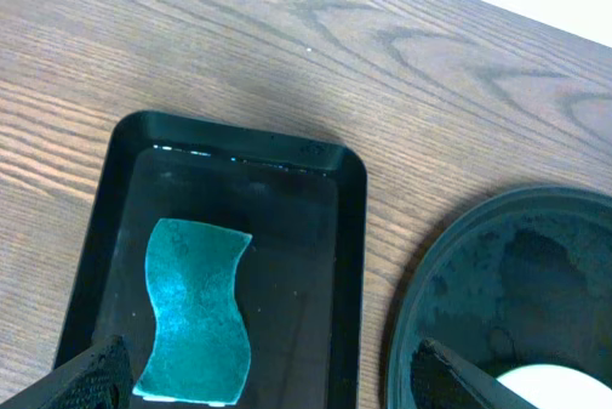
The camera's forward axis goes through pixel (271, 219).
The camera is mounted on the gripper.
1. Give the vector from the gripper fingertips to the teal sponge in cm, in the camera frame with x right, y down, z forward.
(-4.6, 5.9, 15.4)
